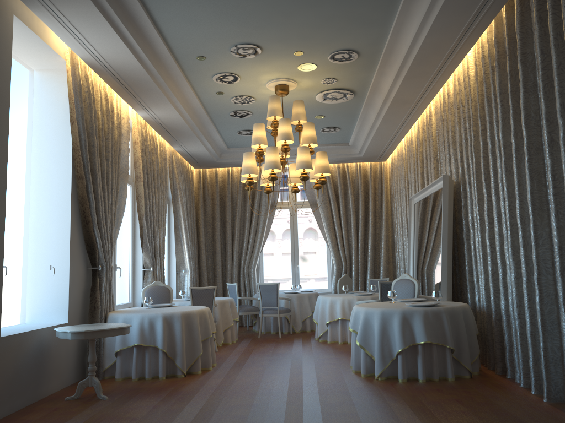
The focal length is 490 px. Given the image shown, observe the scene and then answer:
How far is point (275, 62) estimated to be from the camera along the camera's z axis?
707cm

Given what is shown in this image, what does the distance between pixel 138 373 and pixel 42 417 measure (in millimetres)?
1620

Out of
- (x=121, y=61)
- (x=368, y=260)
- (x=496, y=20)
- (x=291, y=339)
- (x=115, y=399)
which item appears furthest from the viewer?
(x=368, y=260)

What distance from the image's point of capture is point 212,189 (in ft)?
42.2

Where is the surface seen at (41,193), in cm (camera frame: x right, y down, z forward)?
(-308, -24, 626)

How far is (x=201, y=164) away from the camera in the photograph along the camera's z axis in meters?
12.2

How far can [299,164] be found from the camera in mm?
7073

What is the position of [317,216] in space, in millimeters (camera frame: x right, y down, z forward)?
(904, 135, 12623)

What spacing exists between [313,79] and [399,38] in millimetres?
1733

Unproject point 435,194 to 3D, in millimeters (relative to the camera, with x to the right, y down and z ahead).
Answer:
(2415, -275, 7745)

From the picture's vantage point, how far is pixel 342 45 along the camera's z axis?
260 inches

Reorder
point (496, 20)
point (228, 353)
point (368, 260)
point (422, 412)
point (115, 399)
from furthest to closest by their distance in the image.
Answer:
point (368, 260)
point (228, 353)
point (496, 20)
point (115, 399)
point (422, 412)

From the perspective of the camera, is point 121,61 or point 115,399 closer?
point 115,399

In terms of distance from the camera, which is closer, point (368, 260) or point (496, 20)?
point (496, 20)

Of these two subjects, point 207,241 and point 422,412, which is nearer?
point 422,412

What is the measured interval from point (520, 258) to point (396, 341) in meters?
1.67

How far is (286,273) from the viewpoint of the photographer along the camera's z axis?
1916cm

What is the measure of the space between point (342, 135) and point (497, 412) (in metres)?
7.53

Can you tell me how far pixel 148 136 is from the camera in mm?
9160

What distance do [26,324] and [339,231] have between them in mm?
7883

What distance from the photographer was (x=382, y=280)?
10949 mm

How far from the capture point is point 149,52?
6.38 m

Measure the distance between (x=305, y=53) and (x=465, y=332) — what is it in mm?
4204
